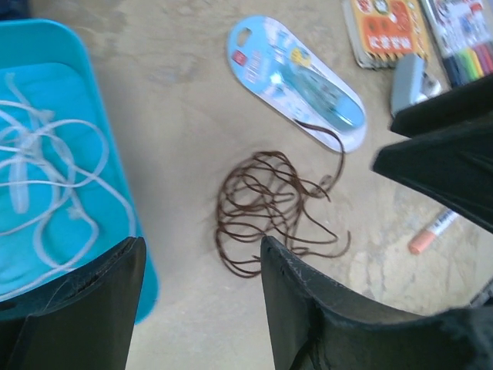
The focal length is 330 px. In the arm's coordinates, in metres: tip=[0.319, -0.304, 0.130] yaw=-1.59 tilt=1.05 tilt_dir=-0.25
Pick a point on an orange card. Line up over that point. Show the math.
Orange card: pixel (389, 26)
Where the gripper would land: (154, 244)
Offset right in the image: about 0.247 m
Offset up in the image: about 0.238 m
Image right, in the arm's axes = (cos(yaw), sin(yaw)) = (cos(-1.59), sin(-1.59)) = (-0.019, -1.000)
Image up, in the arm's axes = (-sin(yaw), cos(yaw)) = (1.000, -0.019)
Move = offset right * image right + offset up * image up = 0.247 * (-0.019, -1.000) + 0.238 * (1.000, -0.019) = (0.233, -0.252) m
New position = tip + move = (0.319, -0.304) + (0.233, -0.252) = (0.552, -0.556) m
Length of the move = sqrt(0.233^2 + (-0.252)^2) = 0.343 m
Lined up already (within 0.02 m)? 0.343 >= 0.02, so no
